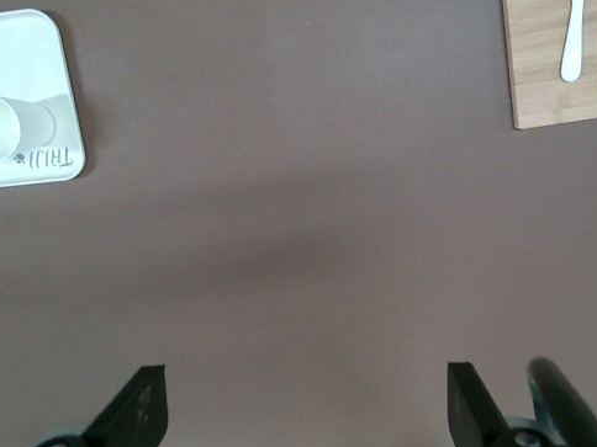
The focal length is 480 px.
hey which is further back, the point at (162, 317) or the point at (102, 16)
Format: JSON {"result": "point at (162, 317)"}
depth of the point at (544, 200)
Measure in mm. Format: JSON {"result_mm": 594}
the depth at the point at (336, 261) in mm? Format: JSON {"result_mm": 652}
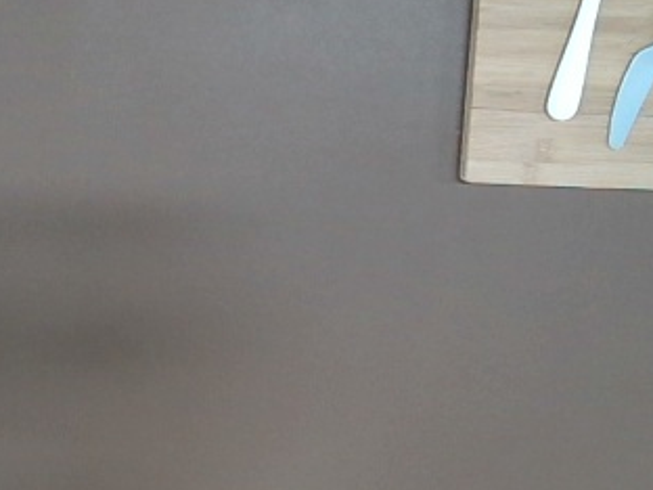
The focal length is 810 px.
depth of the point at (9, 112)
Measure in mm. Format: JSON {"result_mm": 584}
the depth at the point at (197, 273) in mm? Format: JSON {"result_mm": 624}
